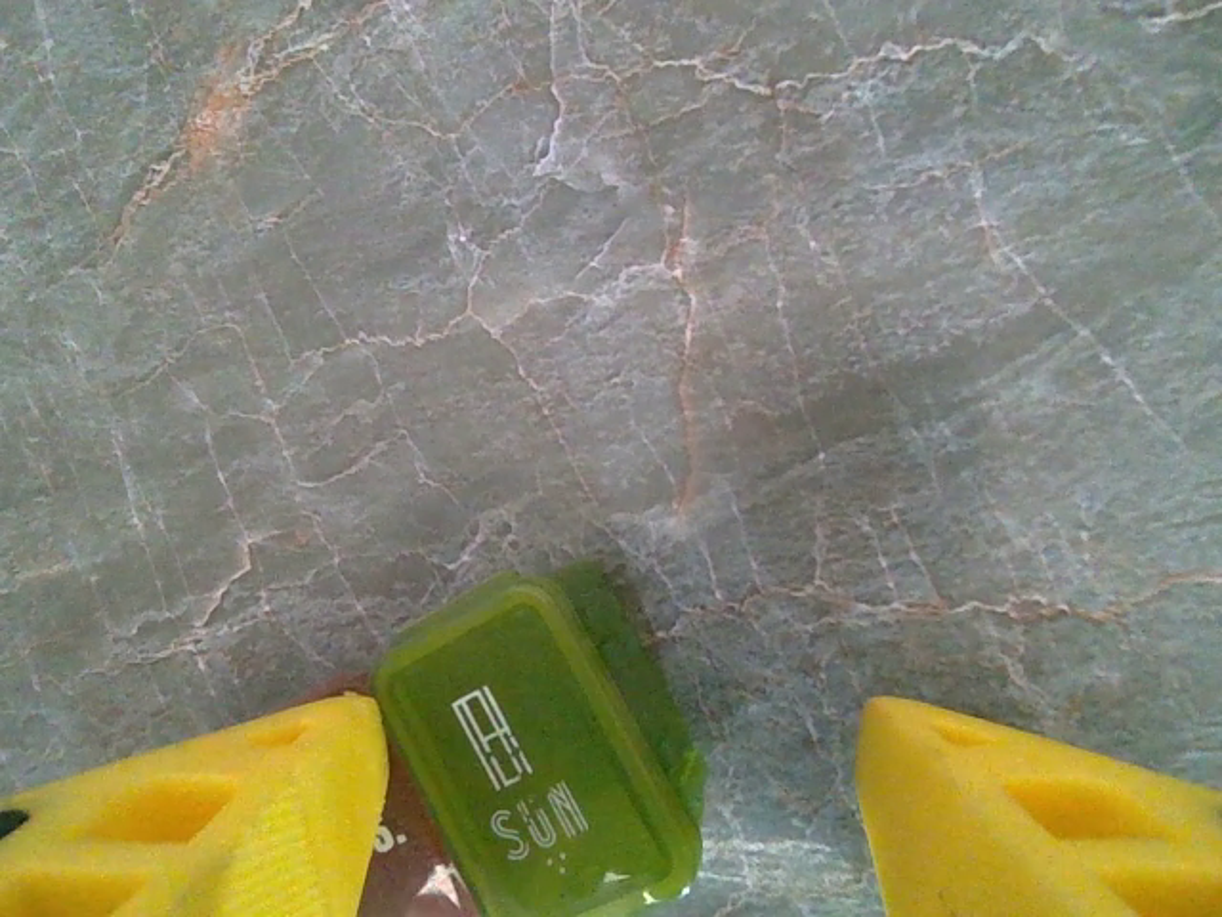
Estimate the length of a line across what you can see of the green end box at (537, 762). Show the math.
Physical size: about 3.5 cm
Endpoints: (436, 815), (668, 694)
Apparent size = sqrt((668 - 436)^2 + (815 - 694)^2) = 262 px
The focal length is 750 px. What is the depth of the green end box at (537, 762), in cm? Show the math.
Depth = focal length * physical size / apparent size = 750 * 3.5 / 262 = 10.0 cm
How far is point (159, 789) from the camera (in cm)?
7.0
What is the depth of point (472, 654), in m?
0.098
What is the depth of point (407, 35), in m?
0.113
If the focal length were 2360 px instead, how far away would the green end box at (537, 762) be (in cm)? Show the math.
Depth = focal length * physical size / apparent size = 2360 * 3.5 / 262 = 31.5 cm
